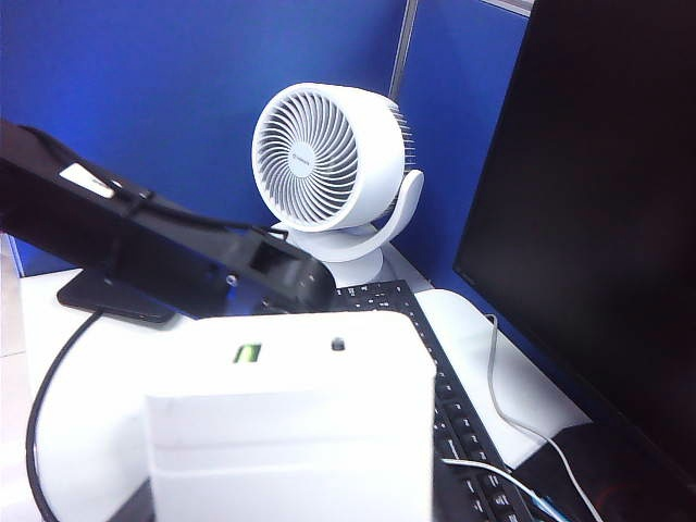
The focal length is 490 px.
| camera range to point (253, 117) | 76 cm |
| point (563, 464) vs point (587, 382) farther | Point (563, 464) |
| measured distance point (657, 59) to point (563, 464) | 41 cm |
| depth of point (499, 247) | 52 cm |
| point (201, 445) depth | 7 cm |
